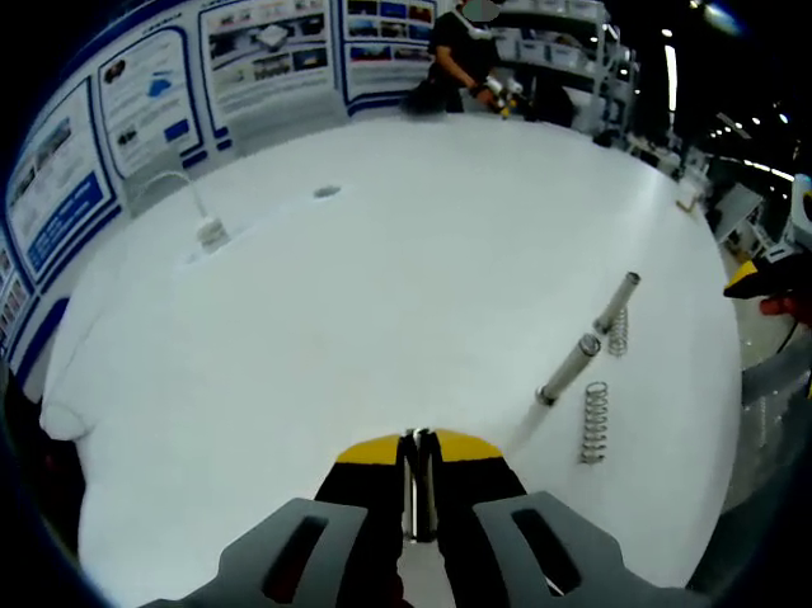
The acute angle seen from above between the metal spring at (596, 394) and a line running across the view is 68 degrees.
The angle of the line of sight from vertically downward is 43 degrees.
